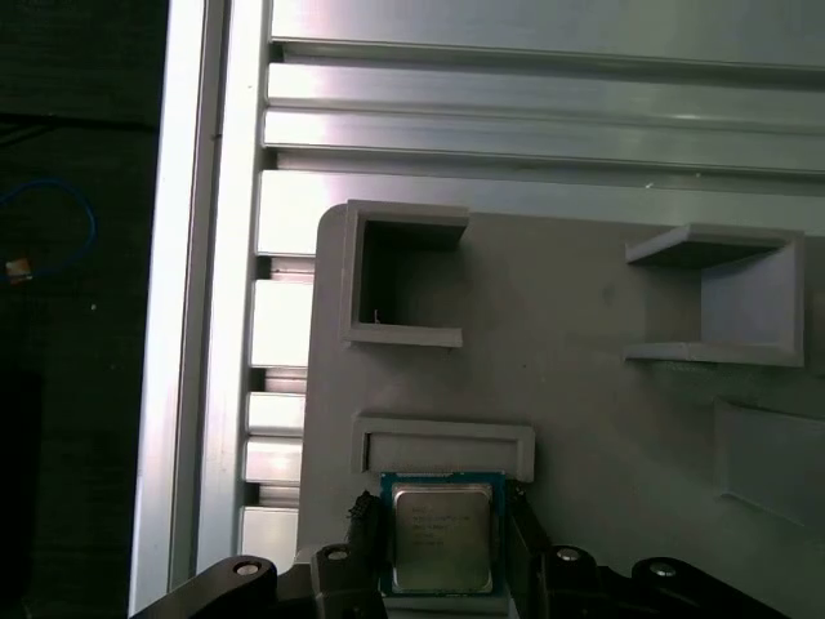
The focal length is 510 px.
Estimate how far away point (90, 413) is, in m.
1.025
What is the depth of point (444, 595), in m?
0.145
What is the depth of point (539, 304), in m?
0.178
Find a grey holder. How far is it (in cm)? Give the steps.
Position in the image: (745, 316)
Edge pixels: (714, 362), (715, 226)
Apparent size = sqrt((715 - 714)**2 + (362 - 226)**2) = 136 px
True size ~ 3.8 cm
Depth = focal length * true size / apparent size = 510 * 3.8 / 136 = 14.2 cm
